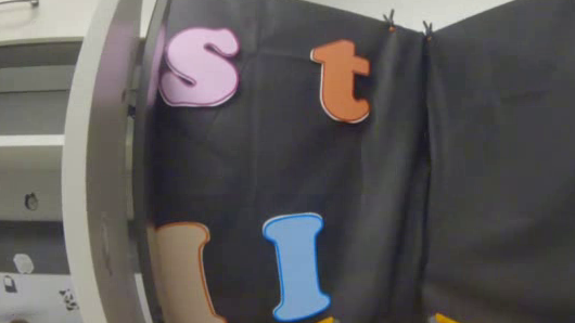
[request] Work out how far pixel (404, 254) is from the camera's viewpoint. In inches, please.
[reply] 34.9 inches
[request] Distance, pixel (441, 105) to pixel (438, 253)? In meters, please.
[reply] 0.503 meters
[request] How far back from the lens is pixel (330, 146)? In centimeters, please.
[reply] 88.9 centimeters
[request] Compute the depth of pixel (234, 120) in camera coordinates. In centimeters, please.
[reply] 81.2 centimeters
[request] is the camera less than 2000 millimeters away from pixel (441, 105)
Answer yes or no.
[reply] yes
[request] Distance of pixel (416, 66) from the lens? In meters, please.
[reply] 1.052 meters
